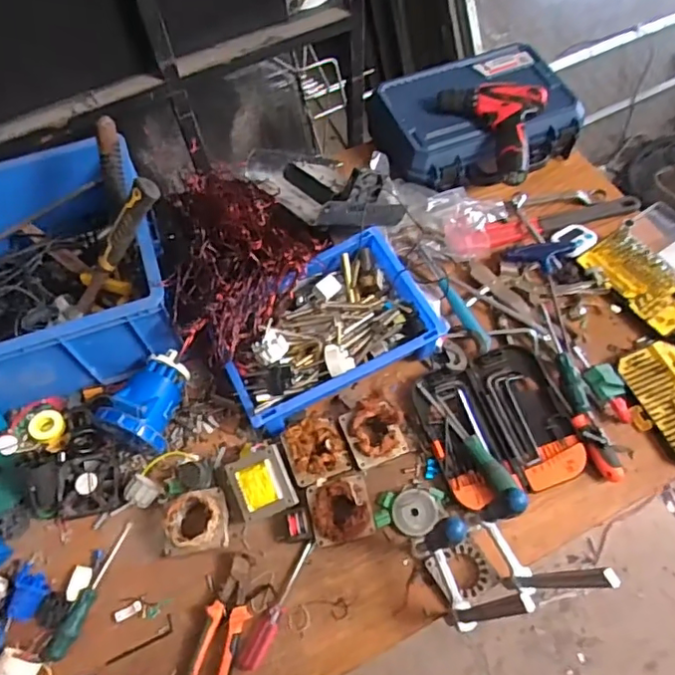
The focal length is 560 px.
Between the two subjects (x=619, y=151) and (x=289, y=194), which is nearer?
(x=289, y=194)

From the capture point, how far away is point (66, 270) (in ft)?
3.04

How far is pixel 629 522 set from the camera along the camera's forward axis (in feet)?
4.86

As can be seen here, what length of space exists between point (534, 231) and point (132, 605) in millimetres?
858

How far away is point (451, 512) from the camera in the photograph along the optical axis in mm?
793

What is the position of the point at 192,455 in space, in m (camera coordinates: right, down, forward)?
(-0.217, 0.176, 0.835)

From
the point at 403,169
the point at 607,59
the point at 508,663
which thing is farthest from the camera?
the point at 607,59

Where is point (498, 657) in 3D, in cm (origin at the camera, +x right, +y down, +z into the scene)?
(38.2, 76.0, 132.6)

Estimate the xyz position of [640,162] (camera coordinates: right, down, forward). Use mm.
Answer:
(1109, -639, 2044)

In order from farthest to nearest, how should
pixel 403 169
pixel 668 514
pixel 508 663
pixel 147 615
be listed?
pixel 668 514 > pixel 508 663 > pixel 403 169 > pixel 147 615

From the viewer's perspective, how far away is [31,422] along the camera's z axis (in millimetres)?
838

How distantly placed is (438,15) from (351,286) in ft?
4.23

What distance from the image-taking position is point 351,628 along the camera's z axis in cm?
73.1

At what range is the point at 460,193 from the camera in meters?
1.00

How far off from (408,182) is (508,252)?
0.22 m

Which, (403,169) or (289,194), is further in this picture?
(403,169)

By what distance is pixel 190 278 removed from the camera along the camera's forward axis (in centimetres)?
76.9

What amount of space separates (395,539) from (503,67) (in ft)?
2.97

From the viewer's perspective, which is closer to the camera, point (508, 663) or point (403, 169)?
point (403, 169)

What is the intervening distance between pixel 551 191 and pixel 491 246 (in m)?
0.19

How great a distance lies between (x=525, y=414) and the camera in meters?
0.83

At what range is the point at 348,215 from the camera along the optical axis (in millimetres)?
863

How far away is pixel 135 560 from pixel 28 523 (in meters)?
0.17
